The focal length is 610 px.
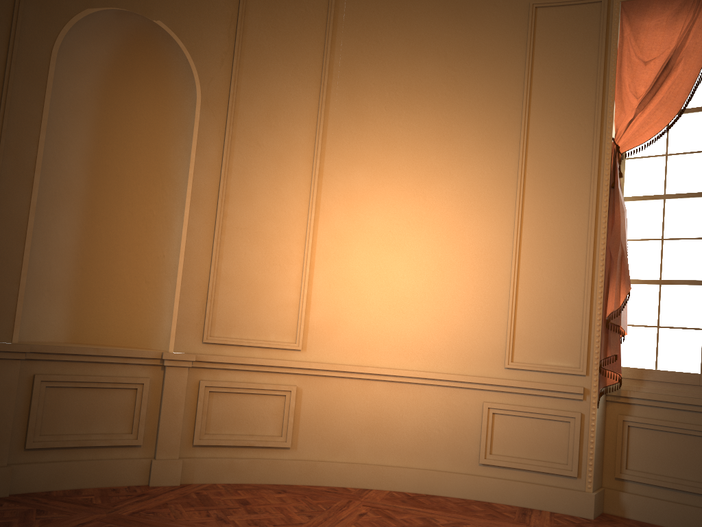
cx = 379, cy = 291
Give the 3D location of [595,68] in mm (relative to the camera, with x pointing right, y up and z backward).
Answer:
(1604, 1654, -4507)

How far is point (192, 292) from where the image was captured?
4258 millimetres

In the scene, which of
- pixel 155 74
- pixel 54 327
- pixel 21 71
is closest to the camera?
pixel 21 71

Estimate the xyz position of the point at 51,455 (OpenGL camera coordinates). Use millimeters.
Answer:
(-2026, -1012, -3762)

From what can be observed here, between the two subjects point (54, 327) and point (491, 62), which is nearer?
point (54, 327)

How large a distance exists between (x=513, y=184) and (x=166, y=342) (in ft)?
9.12

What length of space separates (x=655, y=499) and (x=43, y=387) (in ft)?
13.4

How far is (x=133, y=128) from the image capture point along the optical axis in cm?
449

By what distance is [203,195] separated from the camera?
4.31m

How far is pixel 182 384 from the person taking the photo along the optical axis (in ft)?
13.6

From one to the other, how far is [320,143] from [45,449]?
277 cm

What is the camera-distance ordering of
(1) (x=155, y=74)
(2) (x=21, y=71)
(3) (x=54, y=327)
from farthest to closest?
(1) (x=155, y=74)
(3) (x=54, y=327)
(2) (x=21, y=71)

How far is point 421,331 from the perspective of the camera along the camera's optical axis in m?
4.59

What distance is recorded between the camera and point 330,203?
15.1ft

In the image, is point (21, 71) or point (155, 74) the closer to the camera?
point (21, 71)

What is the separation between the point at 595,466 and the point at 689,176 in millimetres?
2156

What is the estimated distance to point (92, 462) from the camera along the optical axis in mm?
3872

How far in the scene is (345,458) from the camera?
14.8ft

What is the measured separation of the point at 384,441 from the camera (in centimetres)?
453

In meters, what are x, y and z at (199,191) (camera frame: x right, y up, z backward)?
(-1.27, 0.71, -4.30)

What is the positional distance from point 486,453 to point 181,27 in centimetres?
374

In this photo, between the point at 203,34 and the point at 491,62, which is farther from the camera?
the point at 491,62

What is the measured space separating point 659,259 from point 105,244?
13.1ft
